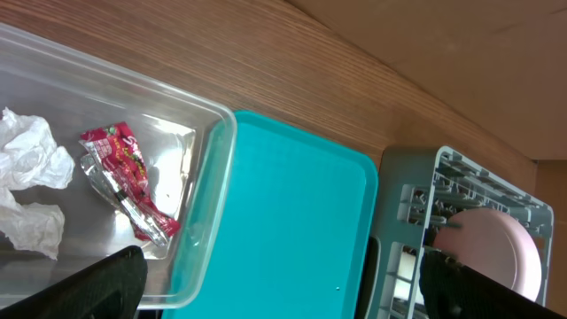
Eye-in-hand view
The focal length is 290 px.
Input: How much does the wrist need to advance for the fingertips to be even with the tissue seen at (x=36, y=163)? (in m) Roughly is fine.
Output: The approach-axis offset between the TCP and the tissue seen at (x=36, y=163) is 0.16 m.
Input: The red wrapper, left or right of the fingertips, and how much? (in m) Roughly is fine.
Output: The arm's lateral step to align the jaws with the red wrapper is 0.17 m to the left.
Input: In the direction the fingers point, how far is the red wrapper ahead of the jaws? (in m) Roughly is fine.
Output: Along the tool axis, the red wrapper sits beyond the tool tip by 0.19 m.
Input: Where does the tissue seen at (x=36, y=163) sit, left or right, with respect to the gripper?
Output: Relative to the gripper, the tissue seen at (x=36, y=163) is on the left.
